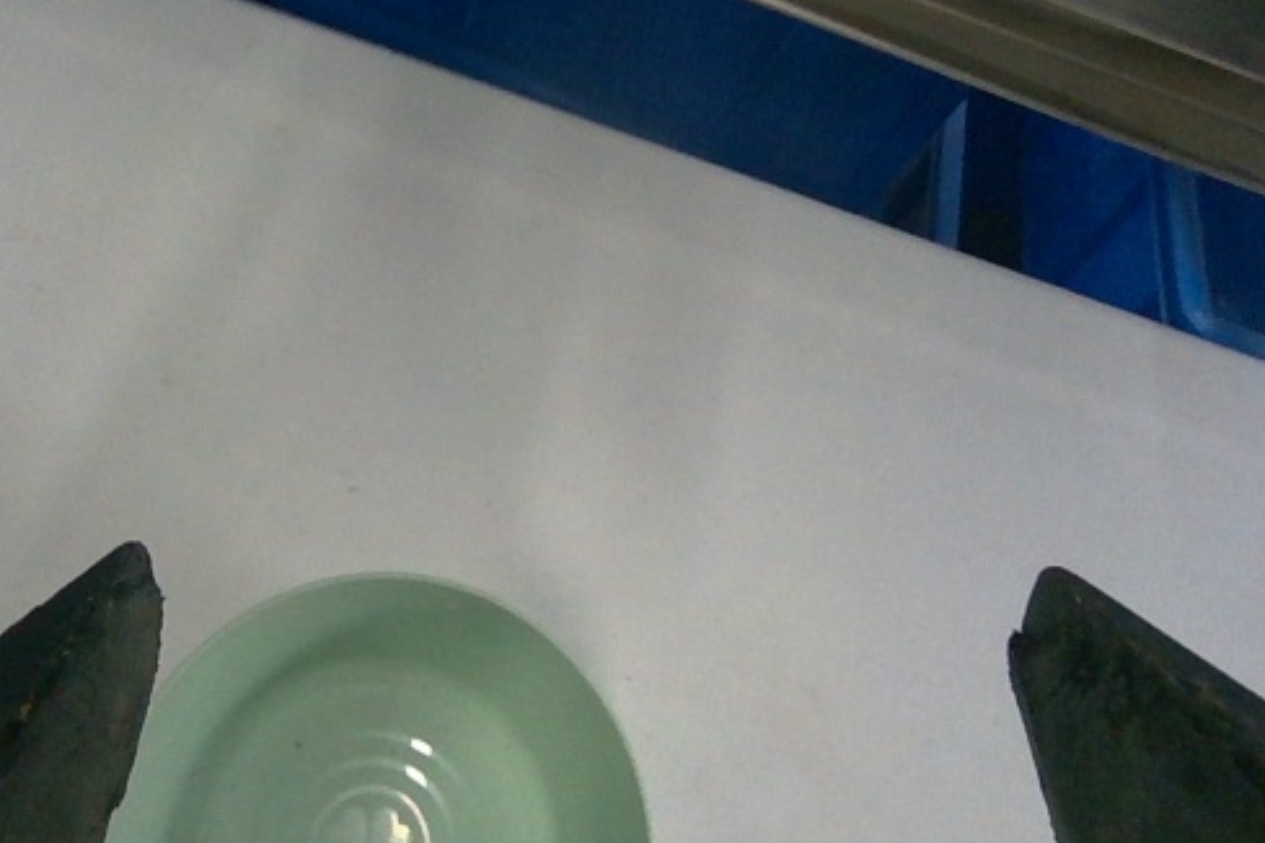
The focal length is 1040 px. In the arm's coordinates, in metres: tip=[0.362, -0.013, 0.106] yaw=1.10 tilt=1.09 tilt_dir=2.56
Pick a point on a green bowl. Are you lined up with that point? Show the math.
Green bowl: at (378, 766)
Where the gripper would land if lowered vertically: (394, 821)
Gap right in the picture ≈ -0.004 m
Gap up in the picture ≈ 0.012 m
Picture right, in the arm's axes = (cos(yaw), sin(yaw)) = (cos(1.10), sin(1.10)) = (0.454, 0.891)
Picture up, in the arm's axes = (-sin(yaw), cos(yaw)) = (-0.891, 0.454)
Move = gap right × picture right + gap up × picture up = -0.004 × (0.454, 0.891) + 0.012 × (-0.891, 0.454) = (-0.013, 0.002) m
Target = tip + move = (0.362, -0.013) + (-0.013, 0.002) = (0.349, -0.011) m
Length of the move = √((-0.013)² + 0.002²) = 0.013 m
Lined up (within 0.02 m)? 0.013 < 0.02, so yes
